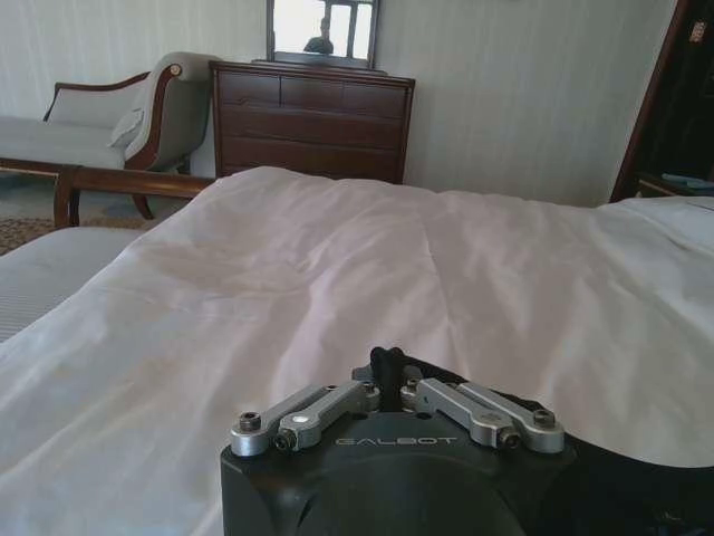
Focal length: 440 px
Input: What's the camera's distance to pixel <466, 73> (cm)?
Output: 289.6 cm.
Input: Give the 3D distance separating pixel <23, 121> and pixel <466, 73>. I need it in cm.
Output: 295.8 cm.
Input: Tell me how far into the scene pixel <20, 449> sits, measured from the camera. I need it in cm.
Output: 31.7 cm.
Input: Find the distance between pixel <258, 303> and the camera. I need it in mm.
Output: 565 mm.
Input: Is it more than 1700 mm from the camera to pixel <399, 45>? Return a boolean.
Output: True
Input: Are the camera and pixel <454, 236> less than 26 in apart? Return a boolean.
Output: False
